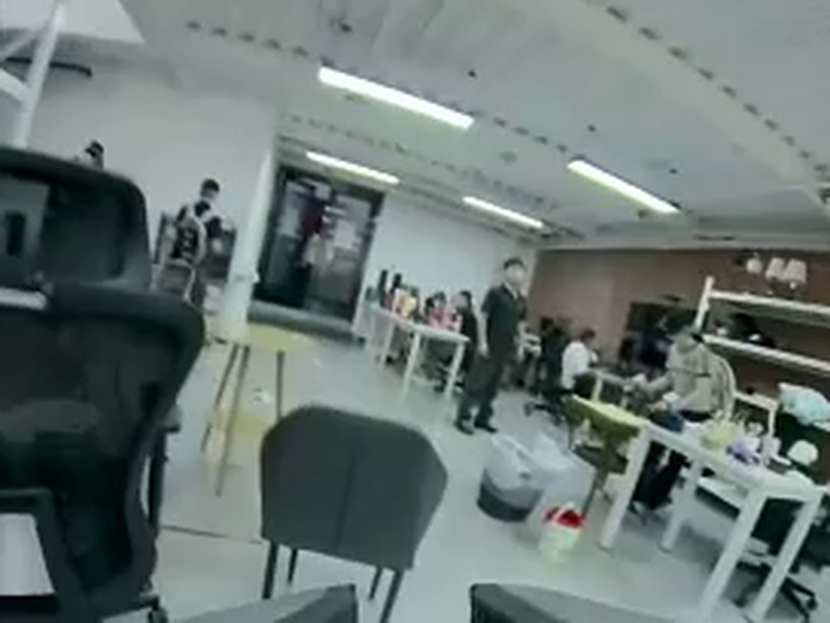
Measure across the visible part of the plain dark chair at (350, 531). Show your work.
Real size ≈ 39.4 cm
Edges: (259, 495), (414, 558)
Size in pixels = √((414 - 259)² + (558 - 495)²) = 167 px
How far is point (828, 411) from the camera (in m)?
2.097
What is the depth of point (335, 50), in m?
3.371
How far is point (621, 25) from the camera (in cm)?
213.0
